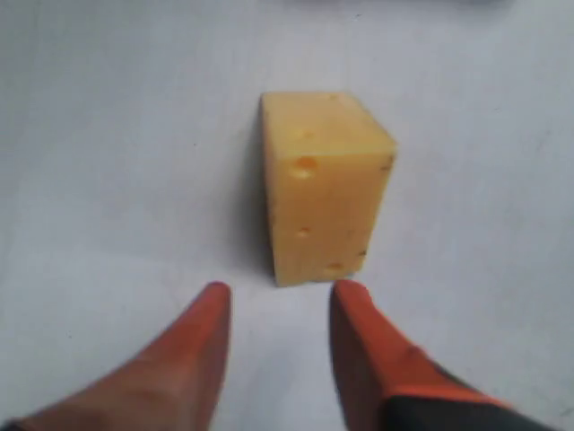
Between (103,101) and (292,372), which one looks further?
(292,372)

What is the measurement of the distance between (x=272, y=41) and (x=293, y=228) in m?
0.07

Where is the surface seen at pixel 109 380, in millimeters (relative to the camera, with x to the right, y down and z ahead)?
(-28, 29, 72)

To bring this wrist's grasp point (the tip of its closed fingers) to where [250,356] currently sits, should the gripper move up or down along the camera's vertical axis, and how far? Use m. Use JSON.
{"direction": "down", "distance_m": 0.032}

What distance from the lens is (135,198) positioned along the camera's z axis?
16.1cm

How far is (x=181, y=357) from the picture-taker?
79 millimetres

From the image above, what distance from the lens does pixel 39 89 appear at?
0.492ft

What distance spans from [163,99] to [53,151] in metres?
0.04

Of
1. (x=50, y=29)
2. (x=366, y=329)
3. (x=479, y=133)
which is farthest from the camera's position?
(x=479, y=133)

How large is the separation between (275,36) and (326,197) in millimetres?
68

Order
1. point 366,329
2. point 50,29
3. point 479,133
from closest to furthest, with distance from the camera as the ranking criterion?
point 366,329, point 50,29, point 479,133

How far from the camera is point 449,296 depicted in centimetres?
18.3

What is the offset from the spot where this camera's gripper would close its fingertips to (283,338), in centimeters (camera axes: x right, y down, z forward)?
(0.0, 2.5, 5.7)

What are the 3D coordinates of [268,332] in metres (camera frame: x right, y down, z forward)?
(-0.007, 0.054, 0.176)

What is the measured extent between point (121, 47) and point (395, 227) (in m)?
0.12

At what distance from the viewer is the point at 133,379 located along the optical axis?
0.07 metres

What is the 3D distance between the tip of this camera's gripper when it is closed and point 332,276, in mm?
38

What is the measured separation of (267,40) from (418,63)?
0.06 meters

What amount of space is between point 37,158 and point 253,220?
0.08 metres

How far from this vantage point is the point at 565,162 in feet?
0.59

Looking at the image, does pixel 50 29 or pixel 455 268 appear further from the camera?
pixel 455 268

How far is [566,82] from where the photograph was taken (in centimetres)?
17.4

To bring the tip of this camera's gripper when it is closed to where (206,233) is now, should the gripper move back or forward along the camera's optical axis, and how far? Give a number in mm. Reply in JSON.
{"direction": "forward", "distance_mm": 46}

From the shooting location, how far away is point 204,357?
0.09m

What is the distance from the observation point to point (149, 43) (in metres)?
0.15

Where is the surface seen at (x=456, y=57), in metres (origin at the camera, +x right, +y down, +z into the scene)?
(0.064, -0.052, 0.167)

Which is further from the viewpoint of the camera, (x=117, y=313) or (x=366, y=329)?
(x=117, y=313)
